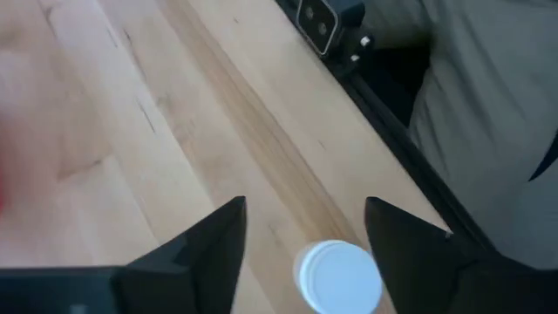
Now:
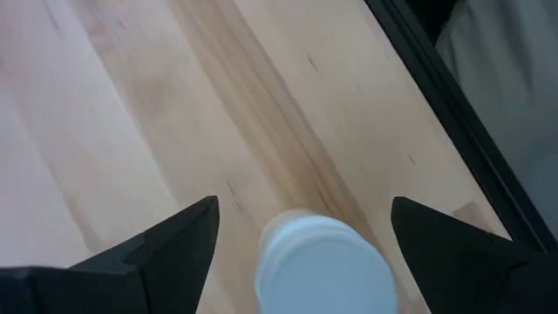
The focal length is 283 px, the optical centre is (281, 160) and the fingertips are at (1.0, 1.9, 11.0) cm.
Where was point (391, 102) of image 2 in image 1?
[376, 167]
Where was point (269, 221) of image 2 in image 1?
[299, 251]
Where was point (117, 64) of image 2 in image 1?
[191, 148]
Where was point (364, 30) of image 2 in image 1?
[351, 117]
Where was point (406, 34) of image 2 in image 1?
[381, 119]
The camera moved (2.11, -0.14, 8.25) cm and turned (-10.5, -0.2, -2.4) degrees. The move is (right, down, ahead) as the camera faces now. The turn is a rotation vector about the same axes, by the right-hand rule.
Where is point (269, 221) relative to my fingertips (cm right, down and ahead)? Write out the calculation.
Match in image 1: (299, 251)
Lens distortion: small
Corrected for the turn = (299, 251) rotated by (10.5, 0.2, 2.4) degrees = (297, 197)
Shift in x = 297 - 269 = 28 px
Pixels from centre = 297 - 281 = 16 px
Depth = (focal length * move right - pixels from centre * move ahead) / shift = (283 * 2.11 - 16 * 8.25) / 28 = (597.13 - 132) / 28 = 465.13 / 28 = 16.6 cm
Right of the camera = (x - centre x) * depth / focal length = (269 - 281) * 16.6 / 283 = -0.7 cm
Down from the camera = (y - centre y) * depth / focal length = (221 - 160) * 16.6 / 283 = 3.6 cm
From the fingertips = (right, down, depth) - fingertips = (-0.7, 3.6, 16.6) - (1.0, 1.9, 11.0) = (-1.7, 1.7, 5.6) cm
If I closed now, would that point be between the fingertips? no
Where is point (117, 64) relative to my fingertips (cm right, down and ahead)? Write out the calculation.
Match in image 1: (191, 148)
Lens distortion: small
Corrected for the turn = (191, 148) rotated by (10.5, 0.2, 2.4) degrees = (191, 91)
Shift in x = 191 - 117 = 74 px
Pixels from centre = 191 - 281 = -90 px
Depth = (focal length * move right - pixels from centre * move ahead) / shift = (283 * 2.11 - (-90) * 8.25) / 74 = (597.13 - (-742.5)) / 74 = 1339.63 / 74 = 18.1 cm
Right of the camera = (x - centre x) * depth / focal length = (117 - 281) * 18.1 / 283 = -10.5 cm
Down from the camera = (y - centre y) * depth / focal length = (64 - 160) * 18.1 / 283 = -6.1 cm
From the fingertips = (right, down, depth) - fingertips = (-10.5, -6.1, 18.1) - (1.0, 1.9, 11.0) = (-11.5, -8.0, 7.1) cm
If I closed now, would that point be between the fingertips? no
